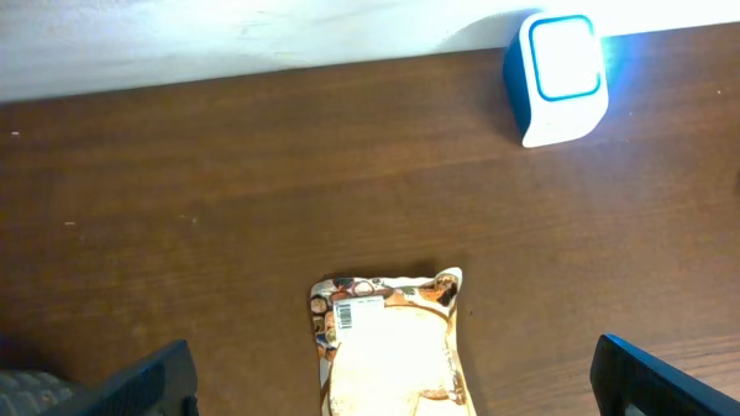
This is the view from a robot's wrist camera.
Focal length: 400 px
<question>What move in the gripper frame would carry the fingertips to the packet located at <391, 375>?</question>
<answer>0.005m left, 0.226m down and 0.202m forward</answer>
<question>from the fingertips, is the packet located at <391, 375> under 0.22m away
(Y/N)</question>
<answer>N</answer>
